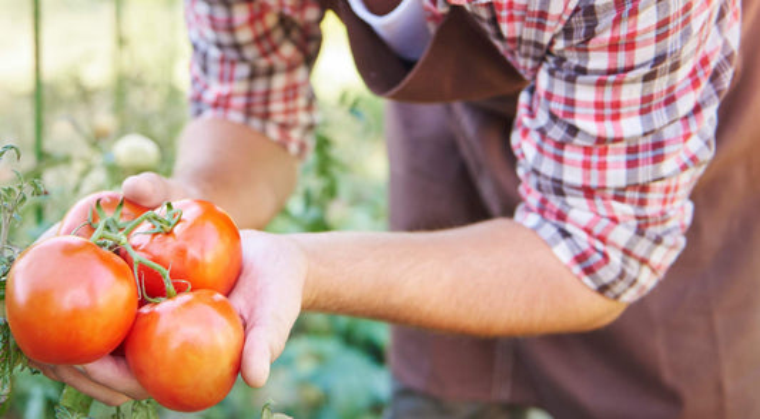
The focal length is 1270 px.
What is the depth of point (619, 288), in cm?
93.6
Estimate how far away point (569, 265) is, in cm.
93.6
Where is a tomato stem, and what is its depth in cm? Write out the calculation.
Location: (121, 241)
Edges: (99, 203), (188, 290)
Span in the image = sqrt((188 - 99)^2 + (290 - 203)^2) = 124 px
Real span ≈ 7.6 cm
Distance from the camera = focal length * real span / span in the image = 1270 * 7.6 / 124 = 77.8 cm
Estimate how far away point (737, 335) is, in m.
1.11
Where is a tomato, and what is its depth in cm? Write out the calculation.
Location: (69, 301)
Edges: (6, 305), (137, 297)
Span in the image = sqrt((137 - 6)^2 + (305 - 297)^2) = 131 px
Real span ≈ 7.5 cm
Distance from the camera = focal length * real span / span in the image = 1270 * 7.5 / 131 = 72.7 cm
